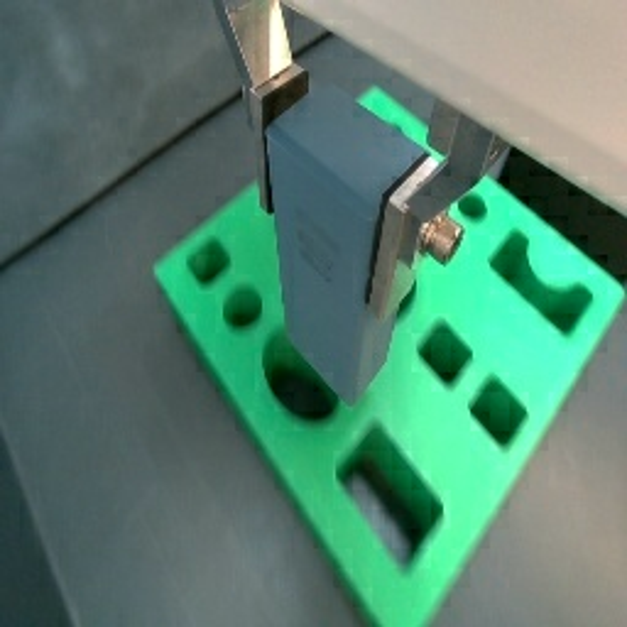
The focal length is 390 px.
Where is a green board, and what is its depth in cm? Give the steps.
Location: (402, 486)
Edge pixels: (263, 453), (576, 250)
Size in the image = sqrt((576 - 263)^2 + (453 - 250)^2) = 373 px
Actual size ≈ 24.1 cm
Distance = focal length * actual size / size in the image = 390 * 24.1 / 373 = 25.2 cm
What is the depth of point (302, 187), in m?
0.13
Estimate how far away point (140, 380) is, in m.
0.29
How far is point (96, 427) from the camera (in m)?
0.28
